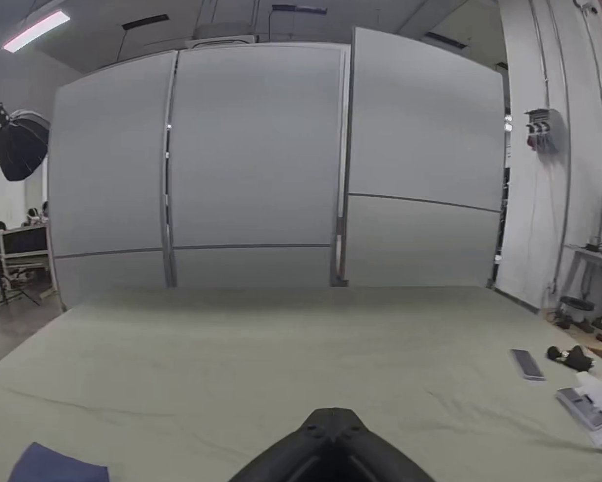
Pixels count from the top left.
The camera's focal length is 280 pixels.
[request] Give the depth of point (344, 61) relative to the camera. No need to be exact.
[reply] 149 cm
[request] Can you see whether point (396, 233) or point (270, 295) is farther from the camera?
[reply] point (396, 233)
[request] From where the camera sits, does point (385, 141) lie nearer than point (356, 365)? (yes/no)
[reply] no
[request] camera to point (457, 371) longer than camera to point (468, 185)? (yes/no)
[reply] no
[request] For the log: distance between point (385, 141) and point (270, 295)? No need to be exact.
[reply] 112 cm
